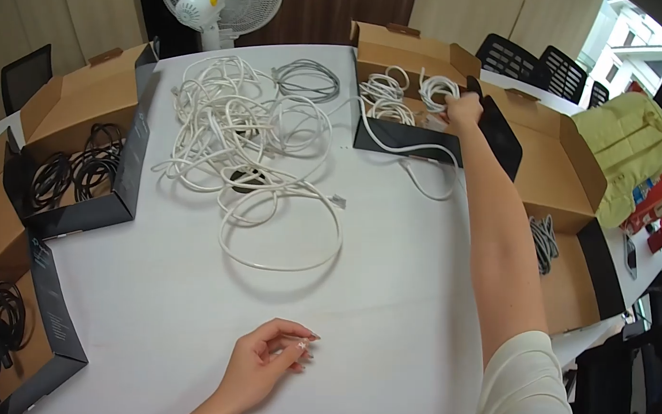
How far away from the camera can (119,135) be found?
442 millimetres

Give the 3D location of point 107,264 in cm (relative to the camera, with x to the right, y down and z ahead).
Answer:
(-32.2, 7.6, 32.5)

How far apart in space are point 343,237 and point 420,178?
20.5 centimetres

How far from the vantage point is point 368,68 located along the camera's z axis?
0.623 meters

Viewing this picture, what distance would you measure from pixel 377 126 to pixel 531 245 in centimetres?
38.2

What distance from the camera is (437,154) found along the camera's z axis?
0.568m

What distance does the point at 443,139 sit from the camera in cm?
56.2

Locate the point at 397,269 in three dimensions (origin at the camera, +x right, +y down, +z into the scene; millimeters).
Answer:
(95, 88, 404)

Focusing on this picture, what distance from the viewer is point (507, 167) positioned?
1.844 feet

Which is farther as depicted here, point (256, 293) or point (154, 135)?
point (154, 135)

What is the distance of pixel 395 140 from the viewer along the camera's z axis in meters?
0.553

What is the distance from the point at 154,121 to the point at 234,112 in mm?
198

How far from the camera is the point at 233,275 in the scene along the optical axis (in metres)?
0.363

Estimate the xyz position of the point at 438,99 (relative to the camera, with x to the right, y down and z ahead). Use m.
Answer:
(0.221, -0.222, 0.542)

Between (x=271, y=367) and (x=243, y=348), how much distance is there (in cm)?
3.6

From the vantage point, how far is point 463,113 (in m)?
0.424

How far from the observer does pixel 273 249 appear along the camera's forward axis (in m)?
0.392

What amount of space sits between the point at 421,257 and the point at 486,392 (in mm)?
243

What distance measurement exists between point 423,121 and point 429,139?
54 mm
